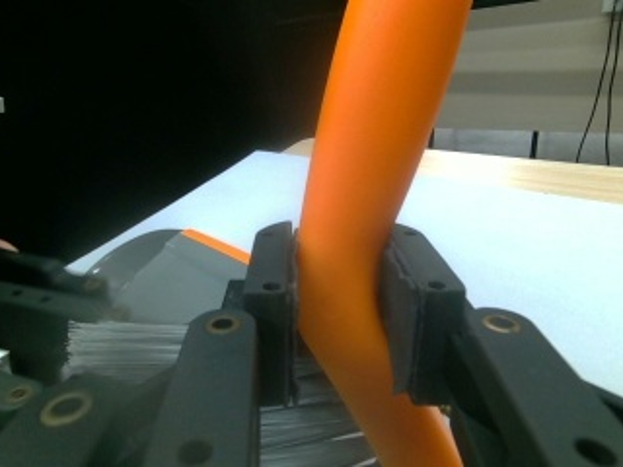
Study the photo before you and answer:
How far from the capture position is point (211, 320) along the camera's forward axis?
7.0cm

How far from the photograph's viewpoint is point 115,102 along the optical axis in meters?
0.831

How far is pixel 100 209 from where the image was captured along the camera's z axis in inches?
32.45

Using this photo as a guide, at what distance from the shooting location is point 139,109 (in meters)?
0.870

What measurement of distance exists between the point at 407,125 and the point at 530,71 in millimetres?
1437

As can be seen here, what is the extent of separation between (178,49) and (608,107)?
3.868ft

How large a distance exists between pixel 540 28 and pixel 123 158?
1172 mm

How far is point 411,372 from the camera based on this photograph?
78 mm

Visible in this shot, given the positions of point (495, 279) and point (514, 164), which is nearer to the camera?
point (495, 279)

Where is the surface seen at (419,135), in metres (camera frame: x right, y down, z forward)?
(0.021, -0.019, 0.082)

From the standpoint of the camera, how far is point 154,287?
0.389 metres

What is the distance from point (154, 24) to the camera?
0.879 meters

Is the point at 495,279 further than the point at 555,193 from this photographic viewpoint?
No

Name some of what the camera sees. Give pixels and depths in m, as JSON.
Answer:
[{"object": "brush", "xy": [363, 195], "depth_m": 0.082}]

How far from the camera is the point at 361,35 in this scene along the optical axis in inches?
3.05

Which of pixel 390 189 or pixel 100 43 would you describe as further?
pixel 100 43

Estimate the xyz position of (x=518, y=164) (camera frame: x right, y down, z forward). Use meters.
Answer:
(0.226, -0.075, 0.467)

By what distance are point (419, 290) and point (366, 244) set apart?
1.6 centimetres
